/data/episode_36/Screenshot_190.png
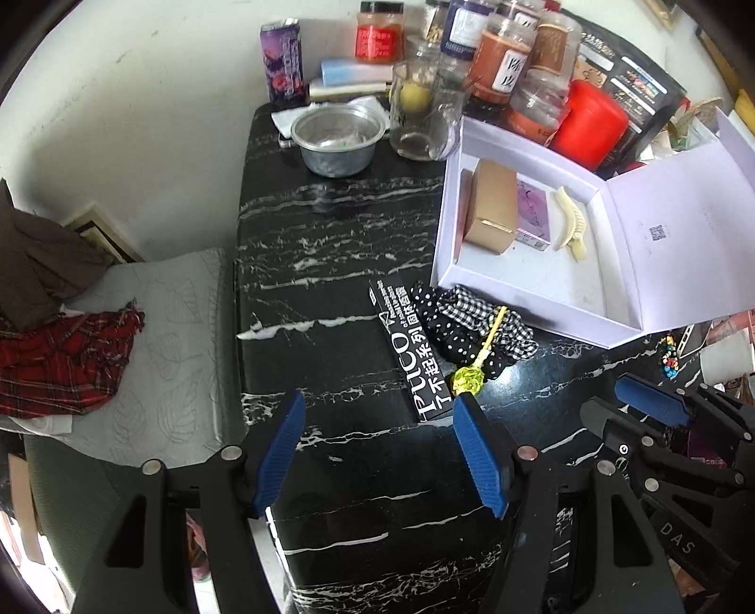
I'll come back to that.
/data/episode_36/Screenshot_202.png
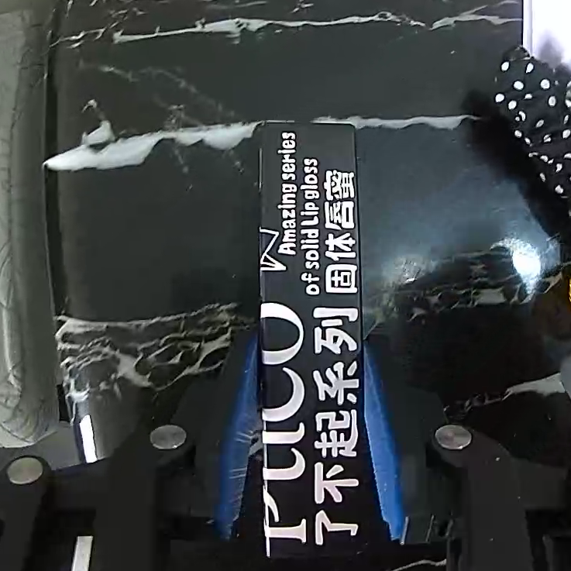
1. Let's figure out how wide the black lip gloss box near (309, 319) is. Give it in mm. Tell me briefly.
The true width of the black lip gloss box near (309, 319) is 25 millimetres.
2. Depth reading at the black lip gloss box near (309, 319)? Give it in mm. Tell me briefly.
The black lip gloss box near (309, 319) has a depth from the camera of 115 millimetres.
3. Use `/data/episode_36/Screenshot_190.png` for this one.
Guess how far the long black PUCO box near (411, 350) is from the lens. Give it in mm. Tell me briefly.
Along the camera's viewing axis, the long black PUCO box near (411, 350) is 214 millimetres out.
